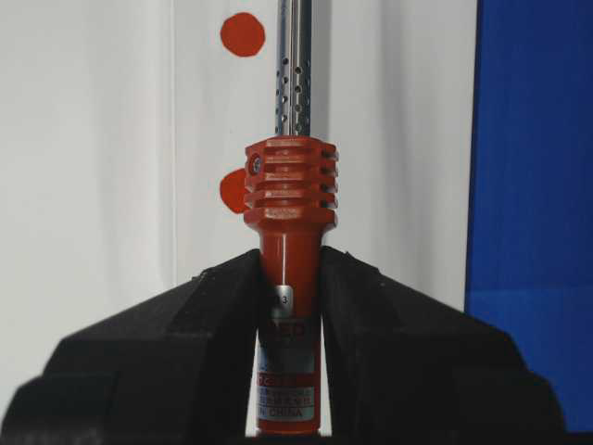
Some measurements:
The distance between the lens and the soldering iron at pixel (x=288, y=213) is 146 mm.
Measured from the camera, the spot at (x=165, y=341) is 81 mm away.
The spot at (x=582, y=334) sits 319 mm from the camera.
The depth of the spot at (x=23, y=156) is 235 mm.
